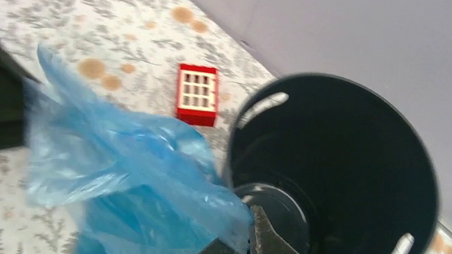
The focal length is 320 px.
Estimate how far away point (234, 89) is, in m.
0.570
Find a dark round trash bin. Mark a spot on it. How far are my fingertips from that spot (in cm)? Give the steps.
Where the fingertips would meet: pixel (249, 213), depth ≈ 14.9 cm
Dark round trash bin: pixel (337, 168), depth ≈ 39.8 cm
Ahead = object depth − fingertip depth = 39.8 − 14.9 = 24.9 cm
Right of the fingertips ≈ 10.6 cm
Down from the fingertips ≈ -2.3 cm
Straight-line distance = √(ahead² + right² + down²) = √(24.9² + 10.6² + (-2.3)²) = 27.2 cm
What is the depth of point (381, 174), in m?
0.343
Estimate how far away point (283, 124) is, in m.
0.358
